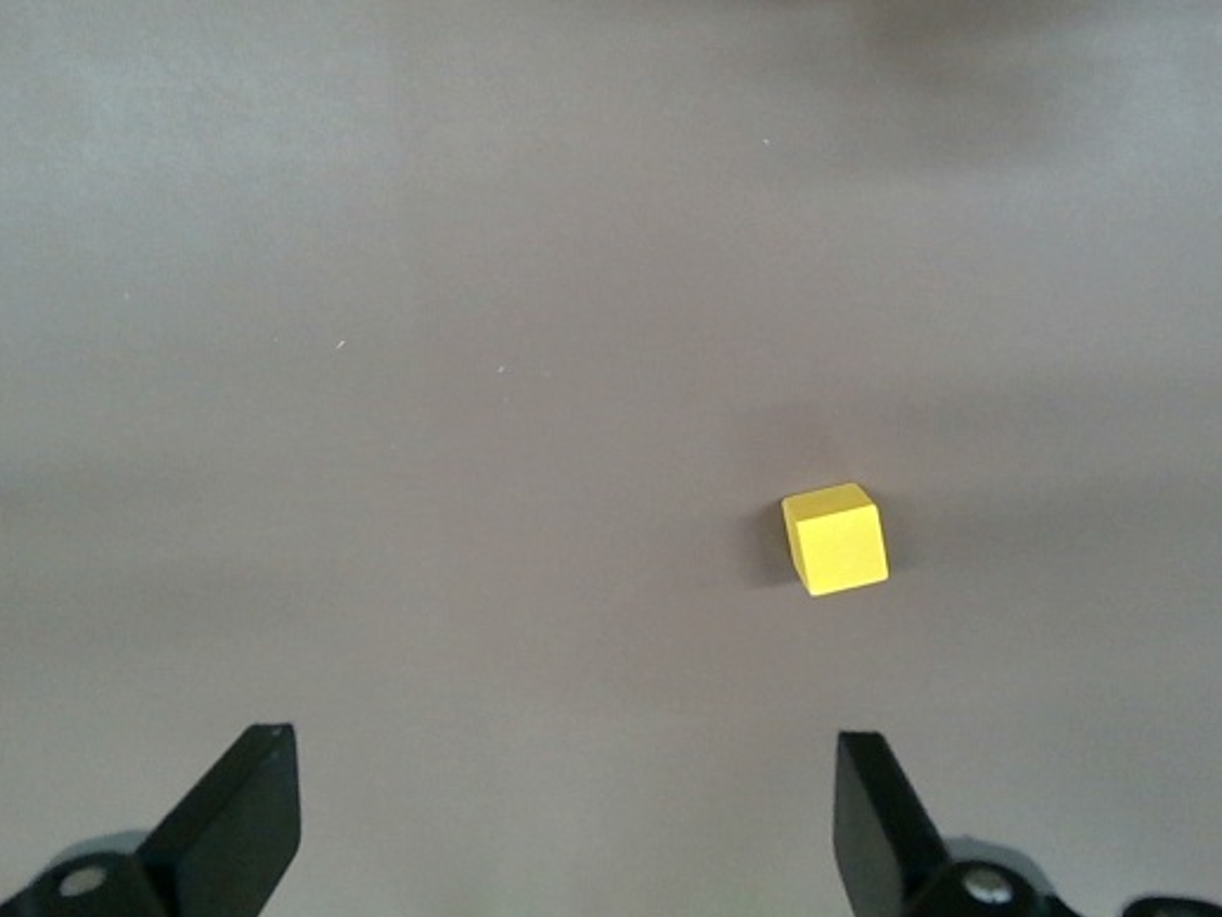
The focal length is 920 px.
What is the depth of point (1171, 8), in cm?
53.1
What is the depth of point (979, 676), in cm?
62.3
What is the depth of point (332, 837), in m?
0.639
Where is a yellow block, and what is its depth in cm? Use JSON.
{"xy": [837, 548], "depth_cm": 54.9}
